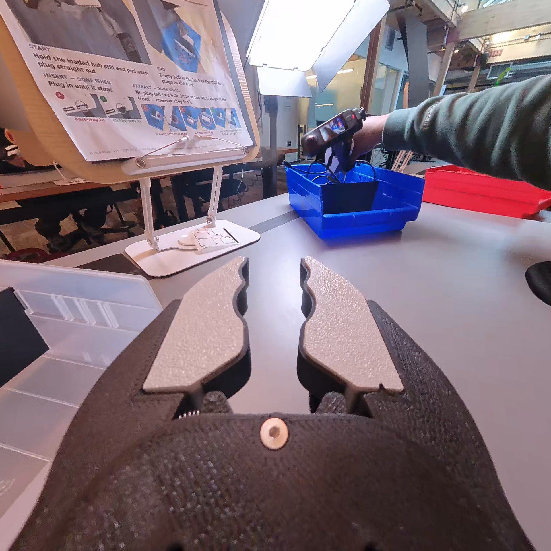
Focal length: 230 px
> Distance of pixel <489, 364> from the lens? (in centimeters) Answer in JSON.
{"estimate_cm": 21.9}
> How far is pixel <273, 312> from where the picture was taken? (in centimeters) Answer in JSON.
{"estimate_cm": 28.7}
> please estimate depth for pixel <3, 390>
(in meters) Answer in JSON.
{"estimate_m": 0.206}
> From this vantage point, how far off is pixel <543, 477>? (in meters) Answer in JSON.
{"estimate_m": 0.149}
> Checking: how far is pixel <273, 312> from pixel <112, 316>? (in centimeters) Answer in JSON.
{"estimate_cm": 16.3}
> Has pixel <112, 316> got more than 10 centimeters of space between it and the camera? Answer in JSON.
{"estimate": true}
